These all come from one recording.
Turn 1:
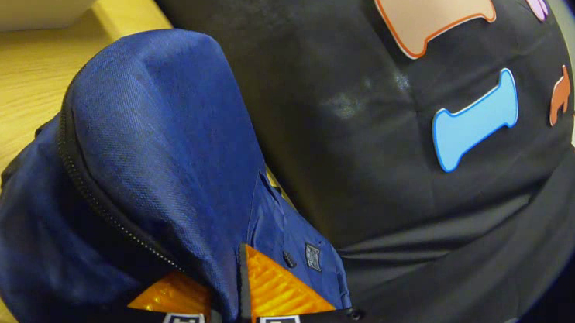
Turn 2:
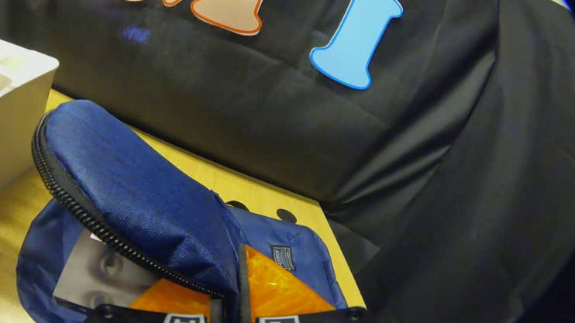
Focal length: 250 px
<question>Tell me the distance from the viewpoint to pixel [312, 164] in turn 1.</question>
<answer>48.6 cm</answer>
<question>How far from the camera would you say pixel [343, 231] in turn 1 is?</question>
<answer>57.6 cm</answer>
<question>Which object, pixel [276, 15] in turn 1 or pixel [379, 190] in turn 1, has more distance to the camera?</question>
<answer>Pixel [379, 190] in turn 1</answer>
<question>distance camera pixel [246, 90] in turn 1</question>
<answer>41.5 cm</answer>
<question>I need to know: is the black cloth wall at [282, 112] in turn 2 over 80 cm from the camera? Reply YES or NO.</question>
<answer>NO</answer>
